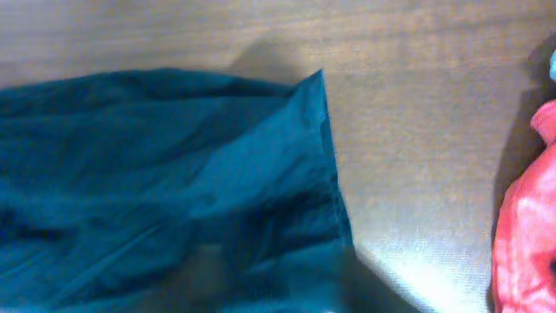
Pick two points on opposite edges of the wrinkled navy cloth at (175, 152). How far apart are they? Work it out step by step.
Real span ≈ 21.3 cm
Edges: (175, 266), (176, 70)
Span in the image = √((176 − 175)² + (266 − 70)²) = 196 px
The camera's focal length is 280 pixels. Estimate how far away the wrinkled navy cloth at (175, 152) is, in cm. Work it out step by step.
Depth = focal length × real span / span in the image = 280 × 21.3 / 196 = 30.4 cm
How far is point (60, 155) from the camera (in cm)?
30.9
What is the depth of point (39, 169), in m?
0.306
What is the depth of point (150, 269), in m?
0.289
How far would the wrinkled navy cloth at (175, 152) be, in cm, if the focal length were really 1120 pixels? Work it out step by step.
Depth = focal length × real span / span in the image = 1120 × 21.3 / 196 = 121.7 cm
